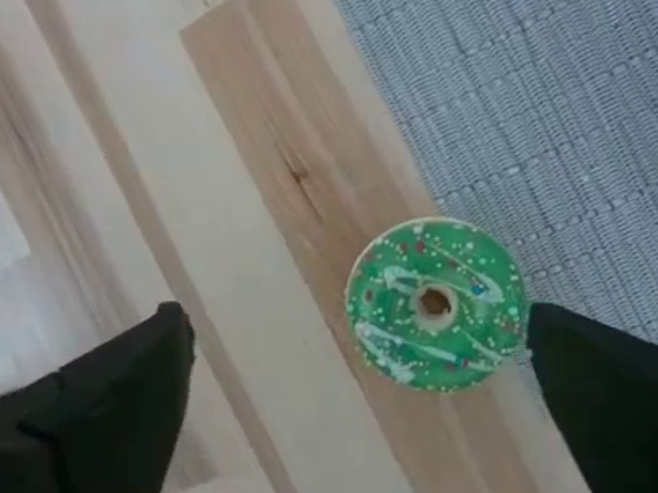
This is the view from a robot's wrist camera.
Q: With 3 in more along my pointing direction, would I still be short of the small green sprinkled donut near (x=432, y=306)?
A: no
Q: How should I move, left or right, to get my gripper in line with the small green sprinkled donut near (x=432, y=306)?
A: right
